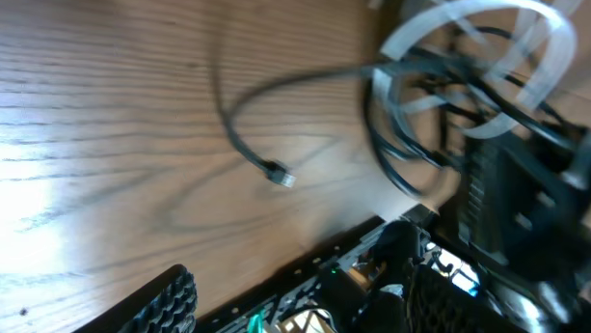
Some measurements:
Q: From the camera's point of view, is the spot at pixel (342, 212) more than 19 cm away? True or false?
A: true
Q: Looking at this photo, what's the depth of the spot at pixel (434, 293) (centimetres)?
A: It's 7.7 cm away.
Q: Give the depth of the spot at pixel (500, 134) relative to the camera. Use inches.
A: 6.8 in or so.
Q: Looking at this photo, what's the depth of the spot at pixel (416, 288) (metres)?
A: Roughly 0.089 m from the viewpoint.
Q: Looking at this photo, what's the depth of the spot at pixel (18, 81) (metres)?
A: 0.122 m, roughly.
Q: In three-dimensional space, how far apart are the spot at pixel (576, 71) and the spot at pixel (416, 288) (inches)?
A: Estimated: 32.1 in.
